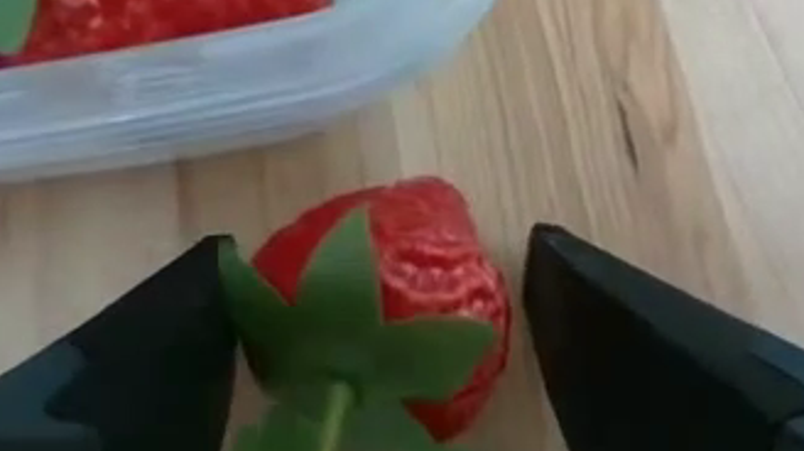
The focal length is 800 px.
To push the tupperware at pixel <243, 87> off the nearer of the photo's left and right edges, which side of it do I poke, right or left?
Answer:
Right
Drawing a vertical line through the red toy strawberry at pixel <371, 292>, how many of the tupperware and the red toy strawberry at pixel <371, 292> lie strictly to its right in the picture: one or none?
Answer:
None
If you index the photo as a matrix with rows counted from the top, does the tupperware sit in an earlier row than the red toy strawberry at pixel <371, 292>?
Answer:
Yes
